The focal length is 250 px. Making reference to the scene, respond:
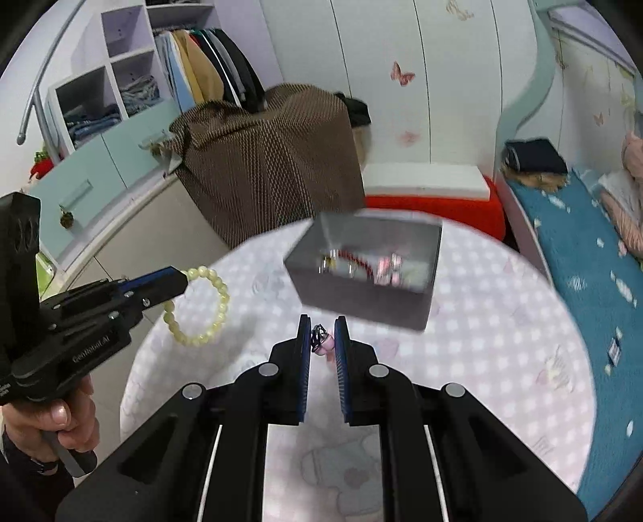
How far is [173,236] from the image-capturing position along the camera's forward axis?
78.0 centimetres

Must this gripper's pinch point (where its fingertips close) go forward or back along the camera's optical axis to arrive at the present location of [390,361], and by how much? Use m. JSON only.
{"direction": "forward", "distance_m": 0.081}

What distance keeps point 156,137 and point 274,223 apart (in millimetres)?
594

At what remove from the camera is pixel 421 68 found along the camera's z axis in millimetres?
839

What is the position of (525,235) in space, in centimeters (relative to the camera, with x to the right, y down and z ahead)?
(77.8, -9.8, 70.3)

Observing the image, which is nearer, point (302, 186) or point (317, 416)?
point (317, 416)

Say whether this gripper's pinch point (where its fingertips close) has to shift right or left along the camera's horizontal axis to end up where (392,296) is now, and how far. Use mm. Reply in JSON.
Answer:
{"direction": "right", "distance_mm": 58}

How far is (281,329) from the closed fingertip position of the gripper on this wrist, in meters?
0.149

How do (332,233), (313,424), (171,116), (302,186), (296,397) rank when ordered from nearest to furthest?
(296,397), (313,424), (332,233), (302,186), (171,116)

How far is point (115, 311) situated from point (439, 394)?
16.3cm

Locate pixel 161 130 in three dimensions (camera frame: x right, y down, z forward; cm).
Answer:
(-61.8, -51.0, 71.6)

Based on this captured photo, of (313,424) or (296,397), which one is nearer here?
(296,397)

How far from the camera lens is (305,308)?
28.0 cm

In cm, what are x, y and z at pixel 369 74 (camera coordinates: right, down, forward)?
(23.9, -91.7, 94.8)

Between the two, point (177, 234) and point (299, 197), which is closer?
point (299, 197)

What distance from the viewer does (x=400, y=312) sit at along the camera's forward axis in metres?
0.213

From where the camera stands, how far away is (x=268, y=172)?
63.6 cm

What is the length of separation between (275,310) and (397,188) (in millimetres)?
940

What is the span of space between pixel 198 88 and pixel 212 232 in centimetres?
63.2

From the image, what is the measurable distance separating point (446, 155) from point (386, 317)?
4.078 feet

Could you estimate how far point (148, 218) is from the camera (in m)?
0.672

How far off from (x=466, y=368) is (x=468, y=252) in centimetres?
15.6

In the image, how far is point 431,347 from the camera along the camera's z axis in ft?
0.684

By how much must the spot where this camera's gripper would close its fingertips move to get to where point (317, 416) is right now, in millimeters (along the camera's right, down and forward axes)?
(-5, 98, 57)

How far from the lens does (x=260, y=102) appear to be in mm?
1052

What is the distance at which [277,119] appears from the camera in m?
0.587

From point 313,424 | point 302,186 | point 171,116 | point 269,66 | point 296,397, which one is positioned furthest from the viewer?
point 269,66
